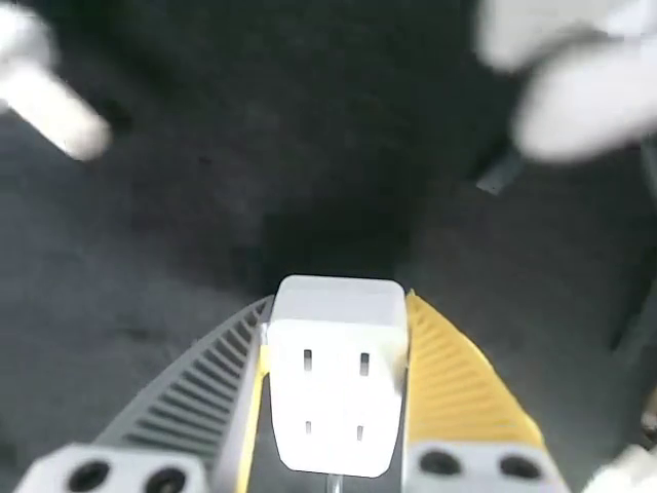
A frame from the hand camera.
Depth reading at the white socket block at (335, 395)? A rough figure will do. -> The z-distance from the camera to the white socket block at (335, 395) is 11 centimeters.
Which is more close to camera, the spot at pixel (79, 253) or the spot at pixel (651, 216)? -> Between the spot at pixel (79, 253) and the spot at pixel (651, 216), the one closer to the camera is the spot at pixel (79, 253).
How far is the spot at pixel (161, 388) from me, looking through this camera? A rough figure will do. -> The z-distance from the camera to the spot at pixel (161, 388) is 9 centimeters.
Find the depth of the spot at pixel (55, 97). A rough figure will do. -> From the viewpoint of this photo, the spot at pixel (55, 97) is 8 centimeters away.
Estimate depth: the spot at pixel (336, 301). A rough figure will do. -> Seen from the camera, the spot at pixel (336, 301) lies at a depth of 11 centimeters.
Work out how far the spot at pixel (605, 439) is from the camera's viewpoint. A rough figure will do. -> From where the picture was taken, the spot at pixel (605, 439) is about 21 centimeters away.
